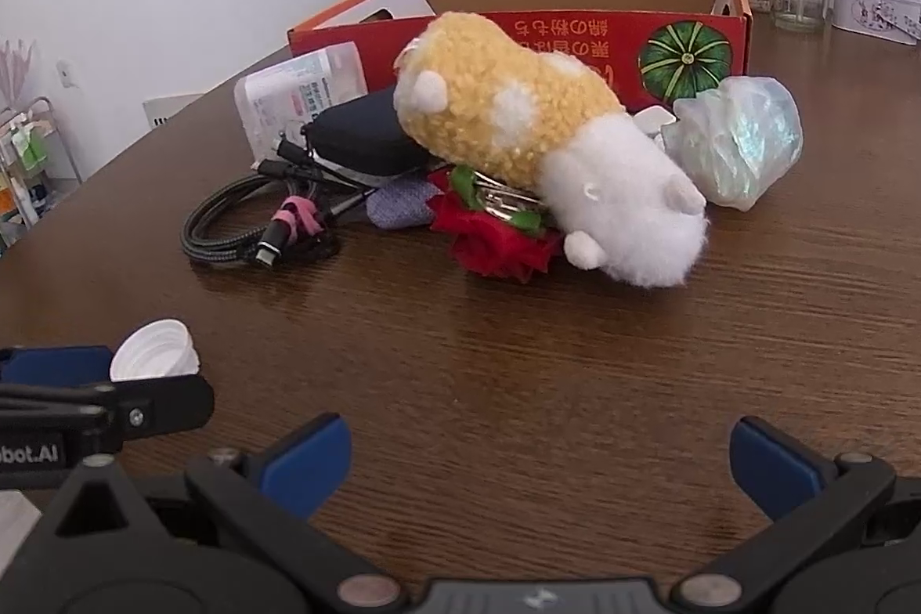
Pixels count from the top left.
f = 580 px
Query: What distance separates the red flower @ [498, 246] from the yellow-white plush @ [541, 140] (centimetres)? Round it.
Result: around 4 cm
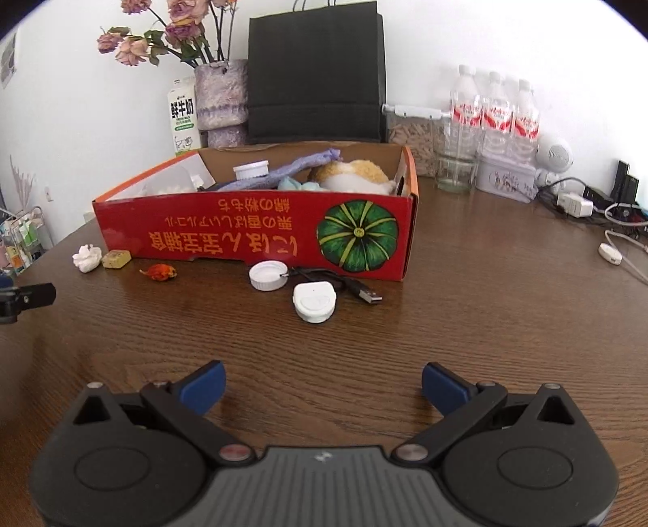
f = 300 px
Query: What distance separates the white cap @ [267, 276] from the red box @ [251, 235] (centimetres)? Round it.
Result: around 4 cm
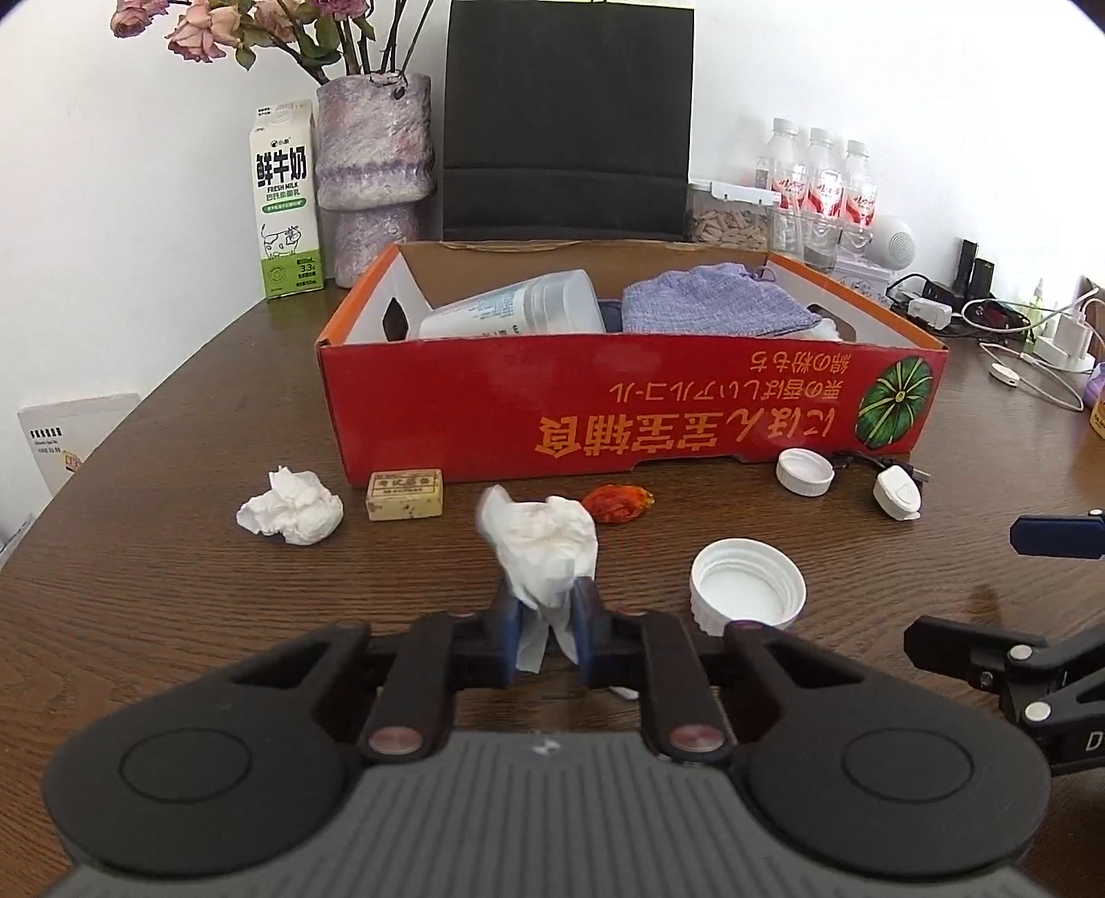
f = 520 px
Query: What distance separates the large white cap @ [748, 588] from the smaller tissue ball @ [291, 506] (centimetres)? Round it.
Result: around 18 cm
